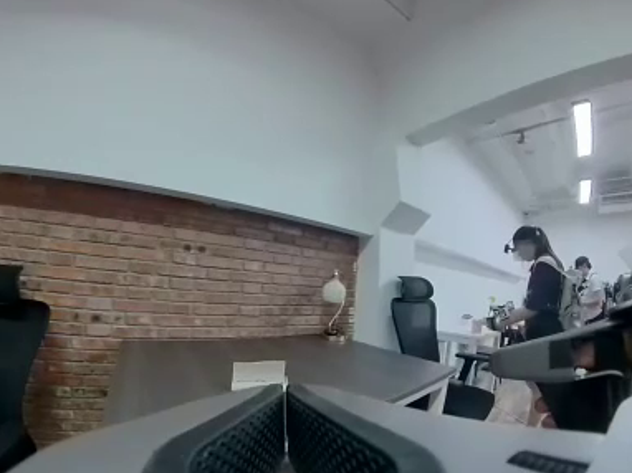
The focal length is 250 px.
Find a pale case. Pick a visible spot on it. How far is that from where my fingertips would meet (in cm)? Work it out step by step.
Where the fingertips would meet: at (302, 380), depth ≈ 11.0 cm
Pale case: at (255, 377), depth ≈ 72.2 cm
Forward = object depth − fingertip depth = 72.2 − 11.0 = 61.2 cm
Right of the fingertips ≈ -9.7 cm
Down from the fingertips ≈ 28.9 cm
Distance = √(forward² + right² + down²) = √(61.2² + (-9.7)² + 28.9²) = 68.4 cm
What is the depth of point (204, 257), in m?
1.18
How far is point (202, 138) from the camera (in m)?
1.05
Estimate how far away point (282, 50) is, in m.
1.29
